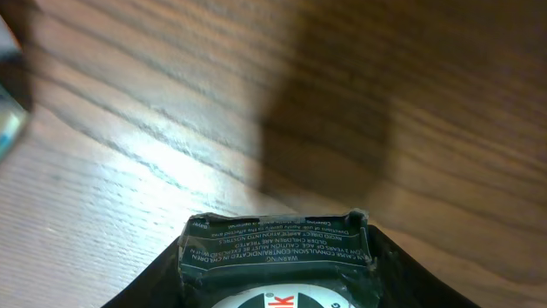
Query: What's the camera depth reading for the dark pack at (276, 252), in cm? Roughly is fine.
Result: 7 cm or so.
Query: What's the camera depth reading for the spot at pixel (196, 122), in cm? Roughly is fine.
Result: 14 cm or so.
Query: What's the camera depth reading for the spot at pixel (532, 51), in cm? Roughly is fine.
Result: 13 cm or so.
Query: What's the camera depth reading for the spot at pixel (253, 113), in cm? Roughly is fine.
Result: 14 cm or so.
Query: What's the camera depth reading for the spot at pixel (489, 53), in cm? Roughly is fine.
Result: 13 cm or so.
